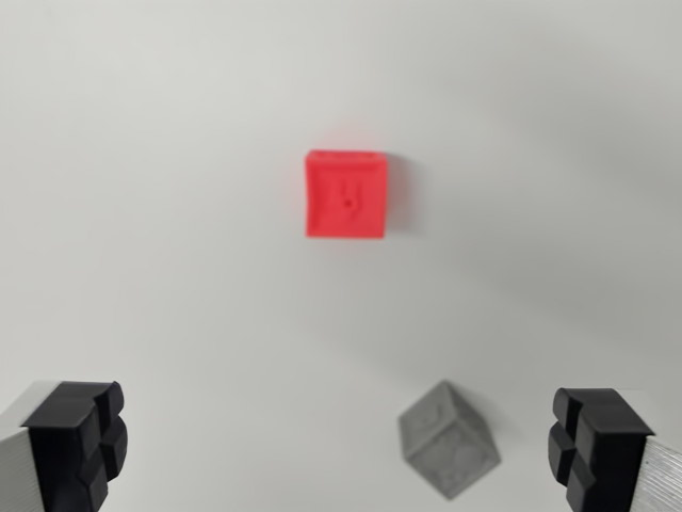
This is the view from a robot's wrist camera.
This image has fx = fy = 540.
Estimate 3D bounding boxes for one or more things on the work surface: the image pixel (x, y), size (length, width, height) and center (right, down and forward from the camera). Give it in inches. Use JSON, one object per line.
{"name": "red cube", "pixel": [346, 190], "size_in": [2.1, 2.1, 2.1], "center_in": [0.2, -1.8, 15.0]}
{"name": "gray cube", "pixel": [444, 438], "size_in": [2.3, 2.3, 2.2], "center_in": [3.4, 5.6, 17.1]}

